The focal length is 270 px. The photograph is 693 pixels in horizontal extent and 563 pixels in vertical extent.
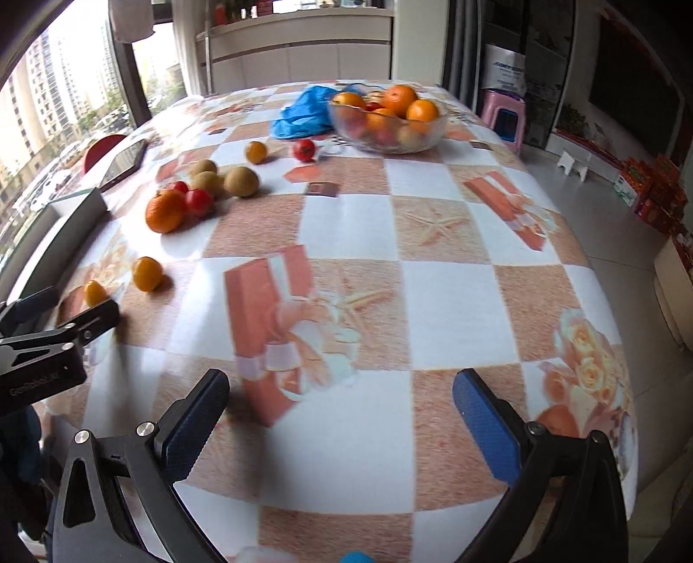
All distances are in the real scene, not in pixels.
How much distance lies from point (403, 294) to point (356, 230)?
5.5 centimetres

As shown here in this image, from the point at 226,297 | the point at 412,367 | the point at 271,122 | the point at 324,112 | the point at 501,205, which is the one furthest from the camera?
the point at 271,122

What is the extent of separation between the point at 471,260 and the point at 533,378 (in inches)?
3.24

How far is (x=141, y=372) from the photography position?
0.114 metres

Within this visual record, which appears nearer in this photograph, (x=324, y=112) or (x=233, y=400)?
(x=233, y=400)

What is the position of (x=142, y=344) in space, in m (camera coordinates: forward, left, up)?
(0.124, 0.117, -0.029)

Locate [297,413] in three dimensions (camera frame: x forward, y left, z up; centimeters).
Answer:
(10.8, 1.9, -5.1)

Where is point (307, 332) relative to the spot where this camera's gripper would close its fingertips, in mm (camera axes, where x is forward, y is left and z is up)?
(1, 17, 19)

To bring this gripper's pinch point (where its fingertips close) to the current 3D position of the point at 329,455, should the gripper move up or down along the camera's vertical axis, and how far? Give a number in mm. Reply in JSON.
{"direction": "down", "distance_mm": 30}

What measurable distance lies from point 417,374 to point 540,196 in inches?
8.61

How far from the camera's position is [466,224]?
0.564ft

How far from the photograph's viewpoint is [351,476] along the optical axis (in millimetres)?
91

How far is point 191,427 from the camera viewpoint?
0.238 ft

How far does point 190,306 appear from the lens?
138 millimetres

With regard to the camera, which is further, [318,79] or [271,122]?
[318,79]

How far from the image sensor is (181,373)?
0.116 metres

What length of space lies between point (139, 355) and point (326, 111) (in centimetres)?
29.4

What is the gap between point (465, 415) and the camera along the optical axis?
94mm

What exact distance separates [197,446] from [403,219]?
174 mm

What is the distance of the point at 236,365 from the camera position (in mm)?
120

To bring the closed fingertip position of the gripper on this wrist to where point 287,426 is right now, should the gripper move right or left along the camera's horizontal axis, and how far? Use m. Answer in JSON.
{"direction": "left", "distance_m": 0.024}

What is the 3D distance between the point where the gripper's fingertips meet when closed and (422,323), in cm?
4.6

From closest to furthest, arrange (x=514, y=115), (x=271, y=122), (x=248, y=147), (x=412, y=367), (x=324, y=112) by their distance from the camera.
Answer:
(x=412, y=367) → (x=248, y=147) → (x=324, y=112) → (x=271, y=122) → (x=514, y=115)

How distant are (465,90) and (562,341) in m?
1.590

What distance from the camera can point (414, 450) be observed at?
0.317 feet

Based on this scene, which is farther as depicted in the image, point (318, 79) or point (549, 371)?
point (318, 79)

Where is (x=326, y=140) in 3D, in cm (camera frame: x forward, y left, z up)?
(25.3, 1.5, 16.9)
